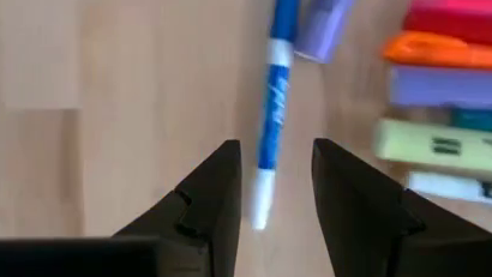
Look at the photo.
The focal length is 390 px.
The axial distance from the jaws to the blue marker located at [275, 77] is 7.7 cm.
